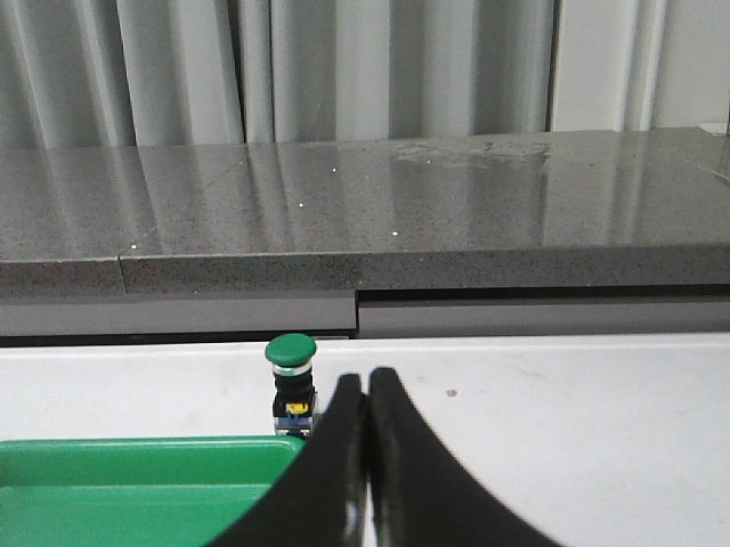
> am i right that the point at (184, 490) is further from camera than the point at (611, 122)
nope
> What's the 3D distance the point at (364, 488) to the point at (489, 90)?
approx. 1109 millimetres
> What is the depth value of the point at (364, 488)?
approx. 78 millimetres
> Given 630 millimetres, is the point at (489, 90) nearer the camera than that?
nope
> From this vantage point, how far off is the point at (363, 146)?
approx. 1052 millimetres
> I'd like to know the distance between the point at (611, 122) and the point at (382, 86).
approx. 445 millimetres
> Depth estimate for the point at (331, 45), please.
approx. 1090 millimetres
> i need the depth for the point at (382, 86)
approx. 1081 millimetres
